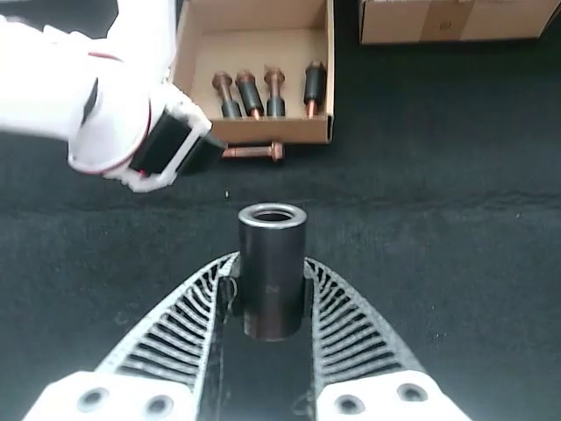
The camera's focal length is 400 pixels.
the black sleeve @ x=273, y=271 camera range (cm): 11.4
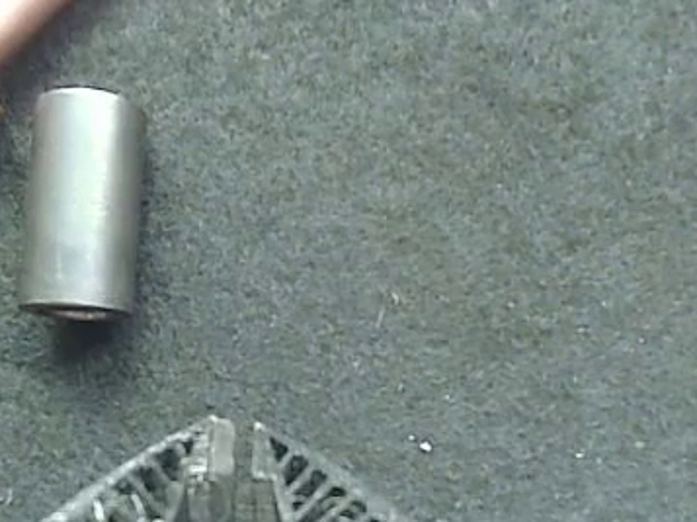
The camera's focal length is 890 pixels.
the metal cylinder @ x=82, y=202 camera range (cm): 14.3
